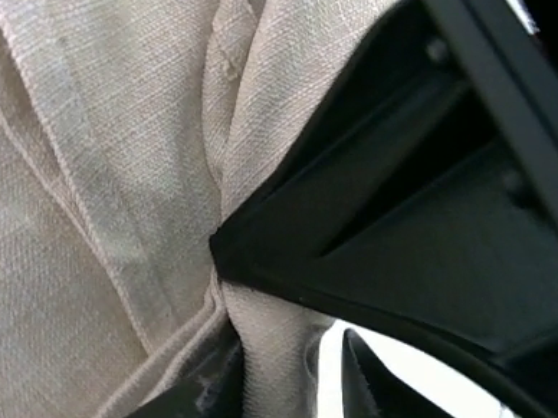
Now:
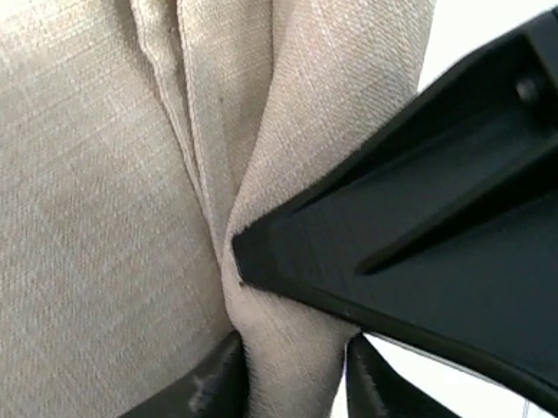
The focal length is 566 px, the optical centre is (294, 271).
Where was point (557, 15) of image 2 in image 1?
moved
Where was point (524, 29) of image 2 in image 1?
moved
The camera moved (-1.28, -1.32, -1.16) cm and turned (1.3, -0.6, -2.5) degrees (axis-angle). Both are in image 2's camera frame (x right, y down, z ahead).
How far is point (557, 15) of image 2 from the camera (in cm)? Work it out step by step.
Match in image 1: it moved, so can't triangulate
Estimated depth ≈ 9.3 cm
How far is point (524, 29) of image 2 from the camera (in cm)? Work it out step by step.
Match in image 1: it moved, so can't triangulate
Estimated depth ≈ 9.6 cm
